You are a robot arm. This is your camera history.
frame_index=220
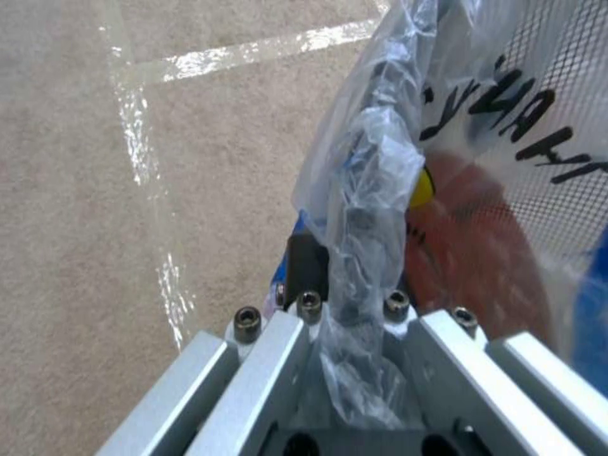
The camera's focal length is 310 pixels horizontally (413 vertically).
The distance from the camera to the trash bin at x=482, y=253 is 21.7 cm.
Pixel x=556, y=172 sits 17.5 cm from the camera.
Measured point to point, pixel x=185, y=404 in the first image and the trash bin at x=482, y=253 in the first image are 21.1 cm apart.
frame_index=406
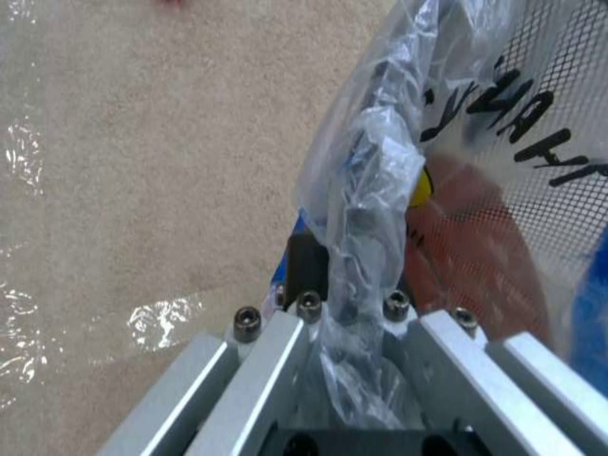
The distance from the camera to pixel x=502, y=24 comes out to 13.9 cm.
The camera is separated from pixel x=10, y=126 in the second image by 39.3 cm.
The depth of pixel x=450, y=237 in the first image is 22.7 cm.
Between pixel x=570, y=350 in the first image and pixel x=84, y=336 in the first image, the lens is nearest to pixel x=570, y=350 in the first image.
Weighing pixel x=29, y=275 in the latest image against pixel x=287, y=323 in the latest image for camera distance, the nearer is pixel x=287, y=323 in the latest image.
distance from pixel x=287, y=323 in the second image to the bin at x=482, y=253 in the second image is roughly 18.4 cm
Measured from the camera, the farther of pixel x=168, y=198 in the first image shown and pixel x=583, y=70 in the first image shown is pixel x=168, y=198 in the first image shown.
